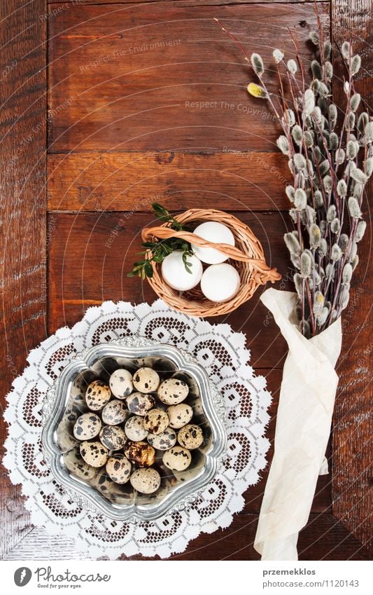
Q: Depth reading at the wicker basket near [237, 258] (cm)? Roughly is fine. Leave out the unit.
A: 72
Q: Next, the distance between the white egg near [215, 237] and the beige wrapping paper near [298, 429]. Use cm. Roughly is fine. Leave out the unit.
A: 24
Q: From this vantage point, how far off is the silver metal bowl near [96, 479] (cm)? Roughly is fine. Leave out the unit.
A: 78
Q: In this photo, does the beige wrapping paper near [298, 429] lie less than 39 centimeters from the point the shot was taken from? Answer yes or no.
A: No.
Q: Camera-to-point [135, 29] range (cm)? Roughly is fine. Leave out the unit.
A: 84
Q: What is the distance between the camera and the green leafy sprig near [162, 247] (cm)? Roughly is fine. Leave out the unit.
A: 75
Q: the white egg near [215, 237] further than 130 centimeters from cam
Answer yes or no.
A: No.
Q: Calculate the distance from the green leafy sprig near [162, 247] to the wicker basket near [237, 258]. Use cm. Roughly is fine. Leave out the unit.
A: 9
